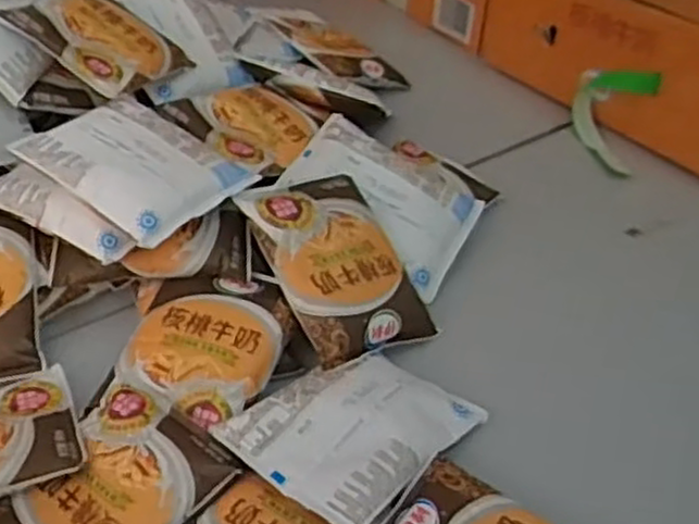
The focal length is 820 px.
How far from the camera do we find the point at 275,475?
16.39 inches

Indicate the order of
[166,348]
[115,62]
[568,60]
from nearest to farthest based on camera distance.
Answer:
[166,348], [115,62], [568,60]

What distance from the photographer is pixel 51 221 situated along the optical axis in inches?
19.70

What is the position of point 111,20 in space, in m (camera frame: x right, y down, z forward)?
(-0.173, -0.175, 0.586)

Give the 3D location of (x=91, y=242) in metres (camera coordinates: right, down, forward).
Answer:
(-0.157, -0.012, 0.485)

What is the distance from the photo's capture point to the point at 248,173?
1.704ft

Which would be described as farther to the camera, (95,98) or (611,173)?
(611,173)

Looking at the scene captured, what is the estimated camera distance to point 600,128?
72.5 centimetres

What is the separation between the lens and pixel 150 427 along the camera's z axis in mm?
429

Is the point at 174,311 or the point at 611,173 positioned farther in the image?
the point at 611,173

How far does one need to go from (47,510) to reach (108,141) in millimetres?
228

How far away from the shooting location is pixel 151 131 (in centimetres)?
52.1

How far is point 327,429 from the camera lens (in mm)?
439

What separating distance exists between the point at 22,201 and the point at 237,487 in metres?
0.236

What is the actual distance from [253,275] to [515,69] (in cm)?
39.0

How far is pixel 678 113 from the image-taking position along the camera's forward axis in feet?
2.203

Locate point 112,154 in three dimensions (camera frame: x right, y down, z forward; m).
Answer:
(-0.147, -0.066, 0.496)

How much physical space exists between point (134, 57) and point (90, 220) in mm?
142

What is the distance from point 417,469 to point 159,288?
0.203 metres

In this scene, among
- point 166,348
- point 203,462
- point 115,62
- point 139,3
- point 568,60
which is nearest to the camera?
point 203,462

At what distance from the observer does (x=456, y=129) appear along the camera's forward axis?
879 millimetres

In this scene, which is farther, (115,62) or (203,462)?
(115,62)

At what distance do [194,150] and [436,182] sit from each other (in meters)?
0.179
